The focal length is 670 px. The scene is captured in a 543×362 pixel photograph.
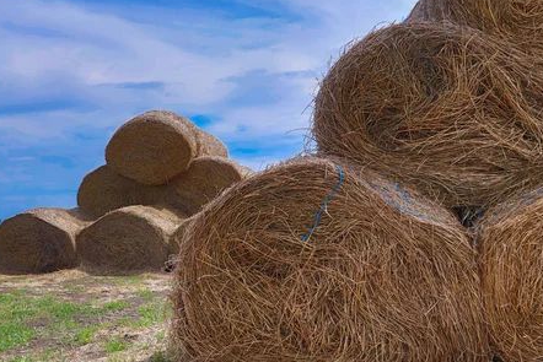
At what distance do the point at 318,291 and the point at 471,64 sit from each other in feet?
5.03

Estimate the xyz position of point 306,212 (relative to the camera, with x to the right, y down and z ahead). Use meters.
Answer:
(0.19, 0.17, 3.58)

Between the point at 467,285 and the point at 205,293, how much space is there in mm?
1390

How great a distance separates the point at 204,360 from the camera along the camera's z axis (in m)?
3.75

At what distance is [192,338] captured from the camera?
3784 millimetres

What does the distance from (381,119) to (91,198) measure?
324 inches

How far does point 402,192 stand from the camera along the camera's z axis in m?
3.69

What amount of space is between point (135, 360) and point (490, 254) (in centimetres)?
229

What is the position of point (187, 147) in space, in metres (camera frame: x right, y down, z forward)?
(-1.30, -0.51, 10.23)

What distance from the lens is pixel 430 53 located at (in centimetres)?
385

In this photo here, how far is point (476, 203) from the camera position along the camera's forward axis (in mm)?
3848

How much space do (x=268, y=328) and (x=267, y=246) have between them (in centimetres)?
44

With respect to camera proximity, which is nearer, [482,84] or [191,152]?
[482,84]

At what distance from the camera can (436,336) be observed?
353 centimetres

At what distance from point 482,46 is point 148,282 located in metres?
5.64

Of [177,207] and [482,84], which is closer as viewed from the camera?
[482,84]

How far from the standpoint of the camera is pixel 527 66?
3861mm

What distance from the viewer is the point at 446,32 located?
12.6 feet

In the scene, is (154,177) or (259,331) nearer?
(259,331)

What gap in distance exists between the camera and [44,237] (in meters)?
9.87

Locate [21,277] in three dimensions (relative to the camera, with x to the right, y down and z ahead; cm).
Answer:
(-357, 139, 942)
